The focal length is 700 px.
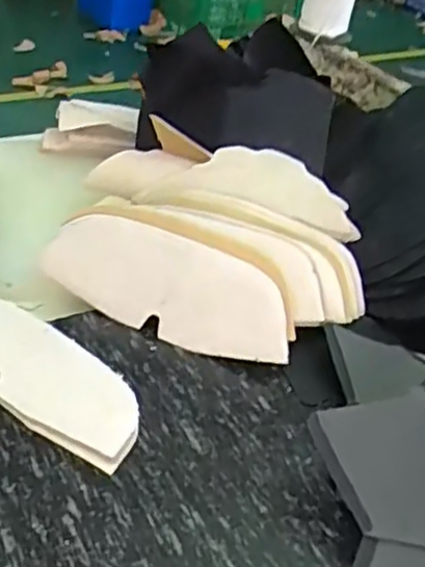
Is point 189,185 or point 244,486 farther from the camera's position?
point 189,185

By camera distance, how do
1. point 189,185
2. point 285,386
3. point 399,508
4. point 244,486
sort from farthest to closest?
point 189,185 > point 285,386 > point 244,486 > point 399,508

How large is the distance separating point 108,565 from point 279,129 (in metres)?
0.345

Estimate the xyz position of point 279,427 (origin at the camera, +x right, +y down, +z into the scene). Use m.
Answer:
(0.038, 0.081, 0.392)

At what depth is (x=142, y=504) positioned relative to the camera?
337mm

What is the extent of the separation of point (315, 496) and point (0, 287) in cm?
24.6

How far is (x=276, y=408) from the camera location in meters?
0.404

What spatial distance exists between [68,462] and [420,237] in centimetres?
27.6

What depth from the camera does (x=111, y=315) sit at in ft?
1.448

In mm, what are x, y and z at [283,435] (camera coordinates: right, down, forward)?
(40, 85, 387)

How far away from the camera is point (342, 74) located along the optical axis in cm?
66.5

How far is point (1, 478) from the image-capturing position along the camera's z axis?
13.20 inches

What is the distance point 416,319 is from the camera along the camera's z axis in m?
0.465

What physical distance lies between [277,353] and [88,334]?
0.388 feet

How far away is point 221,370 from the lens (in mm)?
424

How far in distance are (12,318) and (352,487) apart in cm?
22.7

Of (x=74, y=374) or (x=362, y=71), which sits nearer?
(x=74, y=374)

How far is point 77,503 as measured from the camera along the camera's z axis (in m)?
0.331

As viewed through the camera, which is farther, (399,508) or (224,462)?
(224,462)

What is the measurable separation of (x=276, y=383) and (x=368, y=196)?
0.571 feet

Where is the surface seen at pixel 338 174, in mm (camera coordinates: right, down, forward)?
(93, -80, 530)

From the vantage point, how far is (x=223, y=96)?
548mm

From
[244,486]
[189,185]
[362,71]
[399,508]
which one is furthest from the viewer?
[362,71]
